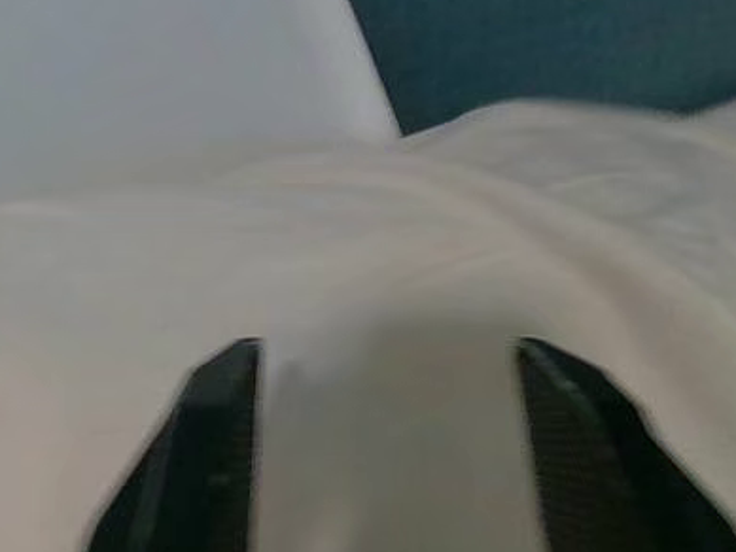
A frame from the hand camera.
Q: For pixel column 661, row 70 and pixel column 296, row 99, how much farther from the camera is the first?
Options: 0.048 m | 0.105 m | 0.488 m | 0.226 m
A: 0.105 m
Q: Which is closer: pixel column 229, row 441, pixel column 473, row 12?
Options: pixel column 229, row 441 | pixel column 473, row 12
A: pixel column 229, row 441
Q: 0.6 m — is pixel column 212, row 80 closer than that to the camera?
Options: Yes | No
A: Yes
Q: Checking: how far is pixel column 292, row 6 from pixel column 661, row 70?
Options: 0.658 m | 0.309 m | 0.451 m | 0.212 m
A: 0.212 m
Q: Can you tell how far pixel column 292, row 6 is from the camera?
Options: 2.117 m | 1.076 m | 0.547 m | 0.278 m
A: 0.278 m
Q: Measure the straight-line distance from pixel column 473, row 12 to pixel column 229, row 441.
Options: 0.299 m | 0.627 m
A: 0.299 m
Q: What distance separates pixel column 222, row 401 from the camera?
Options: 0.089 m | 0.138 m
A: 0.089 m
